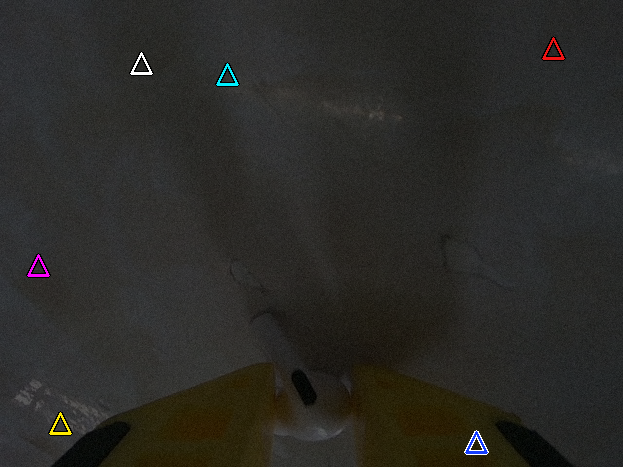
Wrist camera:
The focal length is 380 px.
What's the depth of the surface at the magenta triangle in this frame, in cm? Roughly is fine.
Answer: around 12 centimeters
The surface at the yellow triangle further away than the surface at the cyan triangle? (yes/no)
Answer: yes
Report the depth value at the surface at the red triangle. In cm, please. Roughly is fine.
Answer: around 6 centimeters
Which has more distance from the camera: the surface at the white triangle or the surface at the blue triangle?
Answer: the surface at the white triangle
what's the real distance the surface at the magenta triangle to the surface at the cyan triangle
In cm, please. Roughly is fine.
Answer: around 9 centimeters
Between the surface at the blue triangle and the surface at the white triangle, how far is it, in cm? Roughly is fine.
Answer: around 10 centimeters
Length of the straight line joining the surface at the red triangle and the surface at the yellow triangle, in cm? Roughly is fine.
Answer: around 19 centimeters
